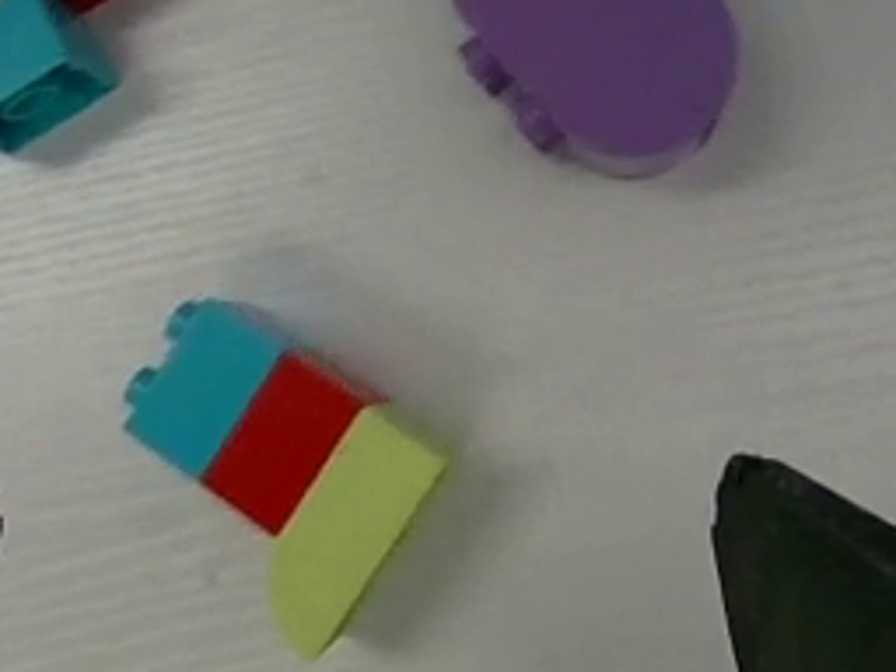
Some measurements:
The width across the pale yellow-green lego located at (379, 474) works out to 1.9 cm.
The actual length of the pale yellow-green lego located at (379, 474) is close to 4.4 cm.
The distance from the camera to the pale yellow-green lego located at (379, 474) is 26.0 cm.
